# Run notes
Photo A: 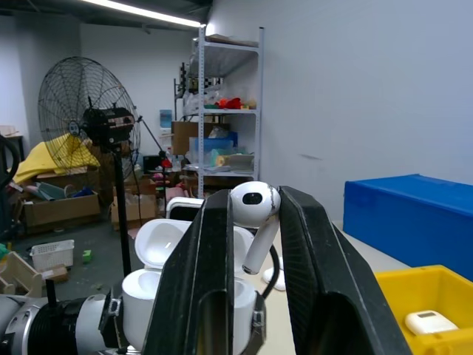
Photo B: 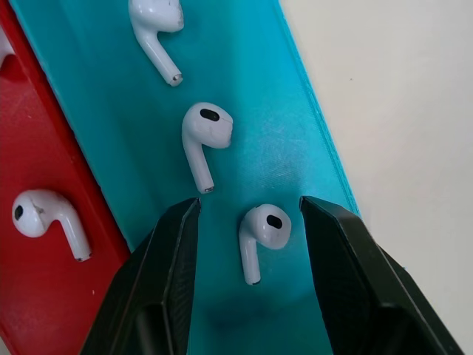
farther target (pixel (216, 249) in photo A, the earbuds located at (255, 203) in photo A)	the earbuds located at (255, 203) in photo A
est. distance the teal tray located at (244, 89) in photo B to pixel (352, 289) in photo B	7.6 centimeters
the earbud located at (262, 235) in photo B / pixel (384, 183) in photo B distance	5.8 centimeters
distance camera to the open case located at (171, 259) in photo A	6.7 centimeters
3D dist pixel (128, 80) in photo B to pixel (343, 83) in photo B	8.1 centimeters
